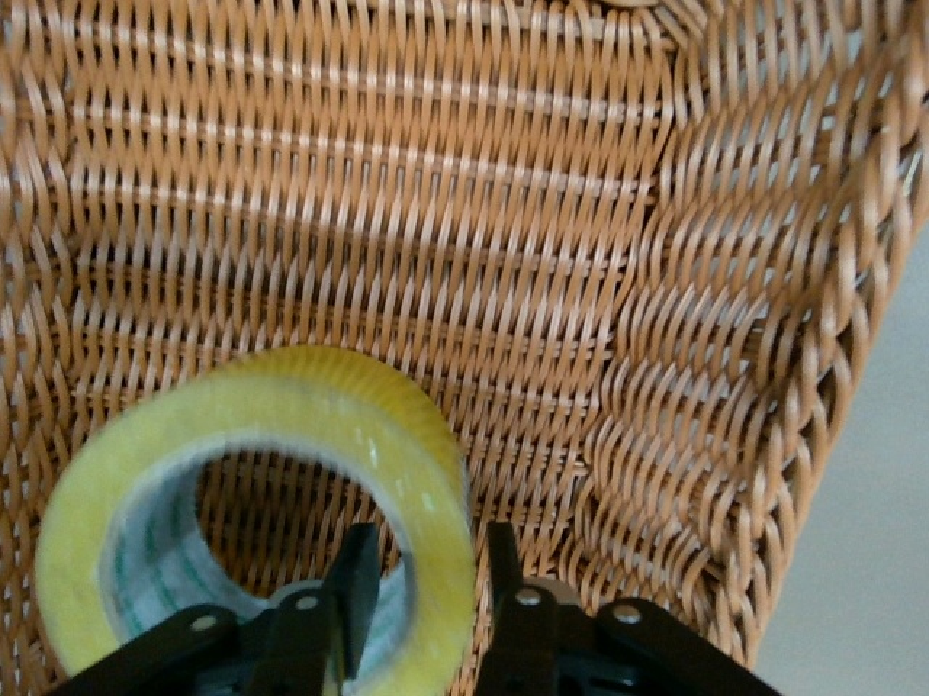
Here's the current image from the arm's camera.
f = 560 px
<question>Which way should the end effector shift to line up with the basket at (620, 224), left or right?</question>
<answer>Right.</answer>
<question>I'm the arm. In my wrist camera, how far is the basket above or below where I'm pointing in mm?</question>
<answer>97 millimeters up.</answer>
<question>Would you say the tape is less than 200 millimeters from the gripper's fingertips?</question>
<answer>Yep.</answer>
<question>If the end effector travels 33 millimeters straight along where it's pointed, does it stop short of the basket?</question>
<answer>Nope.</answer>
